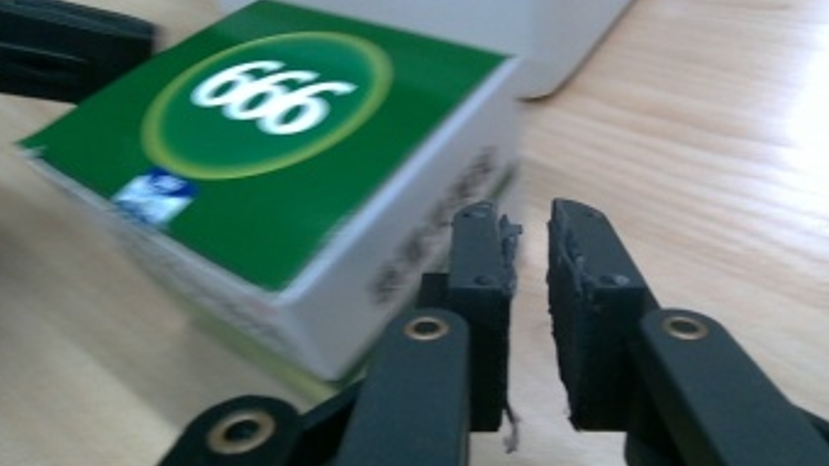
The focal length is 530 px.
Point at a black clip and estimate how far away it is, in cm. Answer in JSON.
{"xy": [54, 47], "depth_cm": 15.1}
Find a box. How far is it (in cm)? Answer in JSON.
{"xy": [279, 159], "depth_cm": 10.3}
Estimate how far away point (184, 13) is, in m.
0.332
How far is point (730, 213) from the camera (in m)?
0.180
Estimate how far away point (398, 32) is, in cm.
13.3
